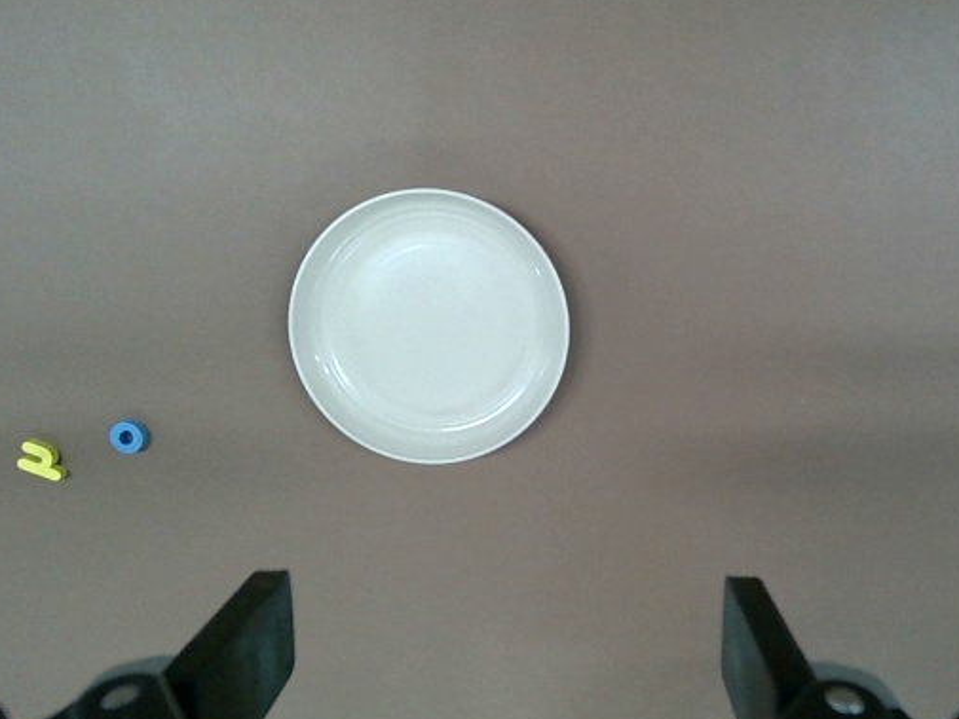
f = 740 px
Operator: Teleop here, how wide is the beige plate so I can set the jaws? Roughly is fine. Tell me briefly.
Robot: Just about 20 cm.
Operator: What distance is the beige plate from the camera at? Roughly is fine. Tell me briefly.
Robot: Approximately 54 cm.
